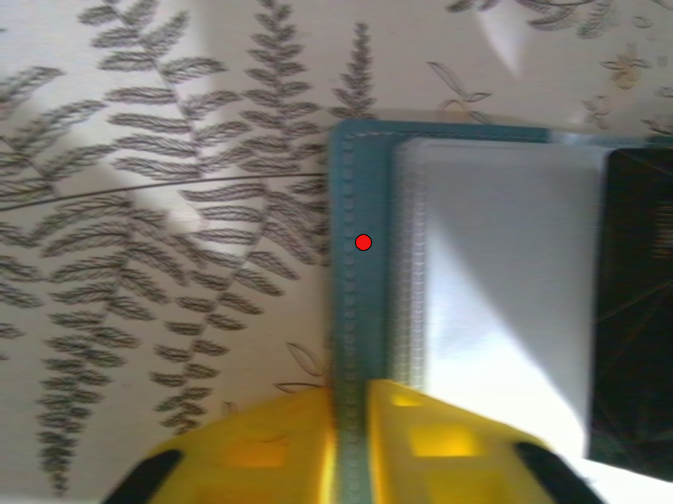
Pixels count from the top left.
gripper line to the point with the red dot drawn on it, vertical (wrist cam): 35 millimeters up
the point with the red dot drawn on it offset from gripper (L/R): 3 millimeters right
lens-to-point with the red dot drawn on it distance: 89 millimeters
